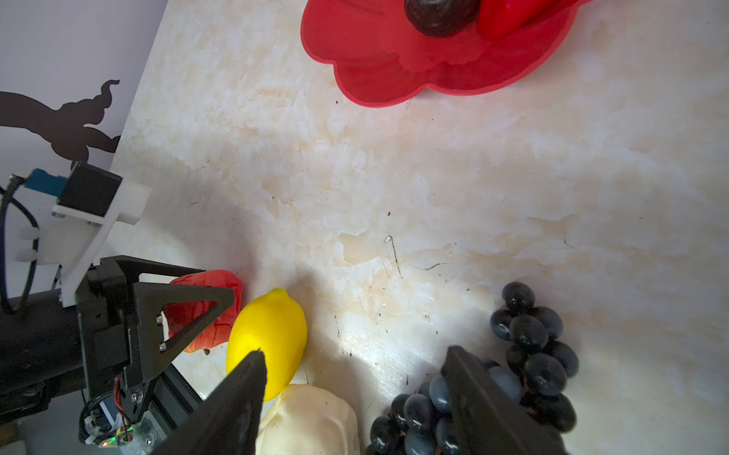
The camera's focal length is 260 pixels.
Input: In the end effector frame, what up/down move lines me up with the dark avocado seen at (439, 18)?
Output: Up 12.9 cm
Input: The red scalloped fruit bowl seen at (391, 62), relative to the gripper: left side or right side?
Output: Right
Input: Determine if the dark avocado seen at (439, 18) is positioned left of the end effector. True or false?
Output: False
Input: Going 9.7 cm along the direction the fingers point: short of the red scalloped fruit bowl seen at (391, 62) still? True or false?
Output: True
Input: Up or down, going by the wrist camera, to point the end effector at the red scalloped fruit bowl seen at (391, 62)?
Output: Up
Input: In the approach direction, what's the distance between the fingertips and the dark avocado seen at (439, 18)?
Output: 17.8 cm
